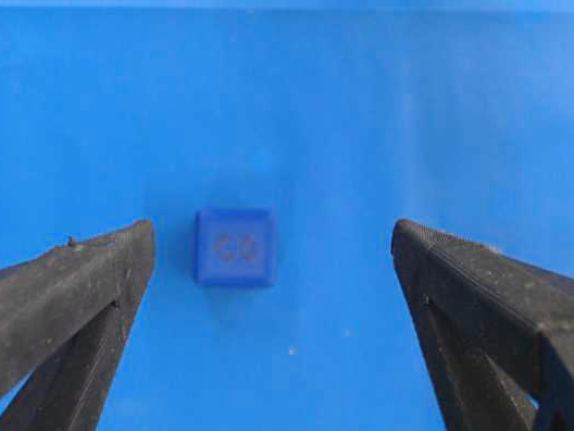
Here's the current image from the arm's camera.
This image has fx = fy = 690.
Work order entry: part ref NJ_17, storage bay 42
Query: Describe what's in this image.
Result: A small dark blue block with faint markings sits on a bright blue surface, with two dark textured gripper fingers reaching in from the lower left and right.
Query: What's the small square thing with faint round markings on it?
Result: A dark blue block
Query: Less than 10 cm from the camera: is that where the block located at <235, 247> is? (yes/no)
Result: No.
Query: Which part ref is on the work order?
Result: NJ_17
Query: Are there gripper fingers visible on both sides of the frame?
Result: Yes, a dark finger shows on each side.
